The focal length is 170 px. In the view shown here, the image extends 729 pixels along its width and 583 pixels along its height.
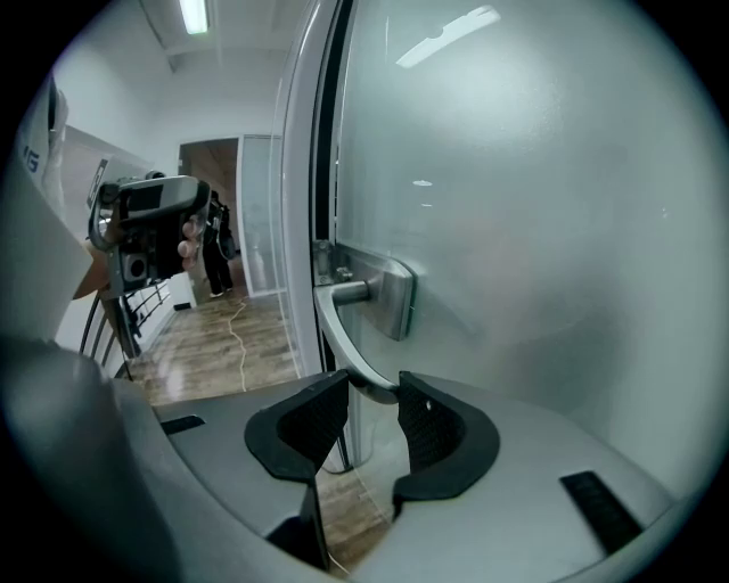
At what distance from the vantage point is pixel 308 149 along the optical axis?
0.21 metres

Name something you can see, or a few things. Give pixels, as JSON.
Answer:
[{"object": "silver metal lever handle", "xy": [338, 331]}]

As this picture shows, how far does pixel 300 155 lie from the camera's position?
0.21 m

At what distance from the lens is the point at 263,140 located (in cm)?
162.5
